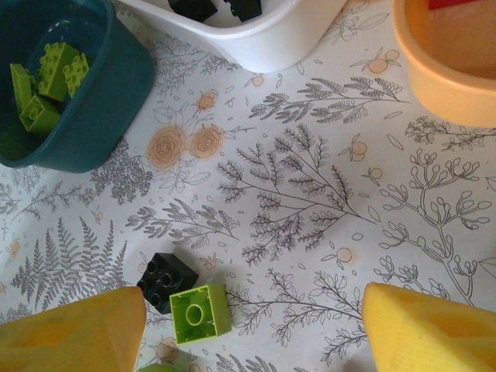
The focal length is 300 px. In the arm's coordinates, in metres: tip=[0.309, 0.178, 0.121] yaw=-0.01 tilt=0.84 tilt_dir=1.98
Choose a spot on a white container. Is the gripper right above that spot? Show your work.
White container: at (274, 40)
Where the gripper would land: (324, 290)
Error right in the picture: about -0.006 m
Error up in the picture: about 0.150 m
Picture right, in the arm's axes = (cos(yaw), sin(yaw)) = (cos(-0.01), sin(-0.01)) = (1.000, -0.010)
Picture up, in the arm's axes = (-sin(yaw), cos(yaw)) = (0.010, 1.000)
Move = error right * picture right + error up * picture up = -0.006 * (1.000, -0.010) + 0.150 * (0.010, 1.000) = (-0.005, 0.150) m
Goal = tip + move = (0.309, 0.178) + (-0.005, 0.150) = (0.304, 0.328) m
Length of the move = sqrt((-0.005)^2 + 0.150^2) = 0.150 m
Lined up (within 0.02 m)? 0.150 >= 0.02, so no
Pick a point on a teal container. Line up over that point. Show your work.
Teal container: at (114, 89)
Where the gripper would land: (324, 290)
Error right in the picture: about -0.150 m
Error up in the picture: about 0.162 m
Picture right, in the arm's axes = (cos(yaw), sin(yaw)) = (cos(-0.01), sin(-0.01)) = (1.000, -0.010)
Picture up, in the arm's axes = (-sin(yaw), cos(yaw)) = (0.010, 1.000)
Move = error right * picture right + error up * picture up = -0.150 * (1.000, -0.010) + 0.162 * (0.010, 1.000) = (-0.148, 0.164) m
Goal = tip + move = (0.309, 0.178) + (-0.148, 0.164) = (0.161, 0.342) m
Length of the move = sqrt((-0.148)^2 + 0.164^2) = 0.221 m
Lined up already (within 0.02 m)? 0.221 >= 0.02, so no
